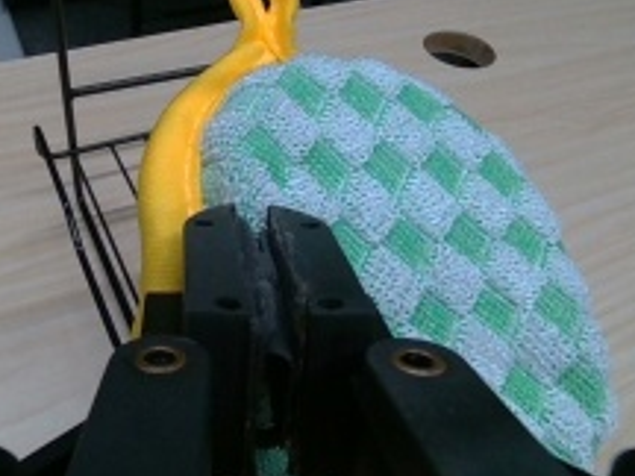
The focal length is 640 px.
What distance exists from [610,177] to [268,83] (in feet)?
0.962

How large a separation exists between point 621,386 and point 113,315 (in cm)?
21.5

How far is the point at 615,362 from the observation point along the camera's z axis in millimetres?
300

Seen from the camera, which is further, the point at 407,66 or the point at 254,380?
the point at 407,66

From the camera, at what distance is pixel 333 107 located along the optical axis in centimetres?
15.7

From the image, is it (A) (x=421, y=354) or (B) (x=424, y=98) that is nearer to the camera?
(A) (x=421, y=354)

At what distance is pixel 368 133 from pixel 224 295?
8.5cm

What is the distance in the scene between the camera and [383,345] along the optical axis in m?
0.080

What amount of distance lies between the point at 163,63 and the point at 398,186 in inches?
11.53

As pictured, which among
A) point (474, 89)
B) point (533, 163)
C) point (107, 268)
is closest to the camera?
point (107, 268)

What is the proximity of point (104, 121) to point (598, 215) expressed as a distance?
0.272 m

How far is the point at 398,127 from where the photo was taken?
163 mm

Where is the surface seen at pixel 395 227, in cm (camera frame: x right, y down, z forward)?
(1.6, -0.2, 14.1)

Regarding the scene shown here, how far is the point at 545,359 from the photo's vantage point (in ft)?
0.456

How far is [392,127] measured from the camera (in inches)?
6.39

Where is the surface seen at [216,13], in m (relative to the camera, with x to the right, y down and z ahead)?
(-0.271, -0.600, 1.671)

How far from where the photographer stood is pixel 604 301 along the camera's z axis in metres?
0.324

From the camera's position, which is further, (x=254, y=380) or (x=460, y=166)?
(x=460, y=166)

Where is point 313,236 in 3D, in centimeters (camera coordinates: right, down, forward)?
(-0.1, 0.0, 10.4)

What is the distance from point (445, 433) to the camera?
6.5 centimetres

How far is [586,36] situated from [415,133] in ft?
1.316

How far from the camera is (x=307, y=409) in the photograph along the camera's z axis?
8.3cm

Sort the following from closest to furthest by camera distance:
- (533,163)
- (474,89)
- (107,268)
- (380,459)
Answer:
(380,459), (107,268), (533,163), (474,89)
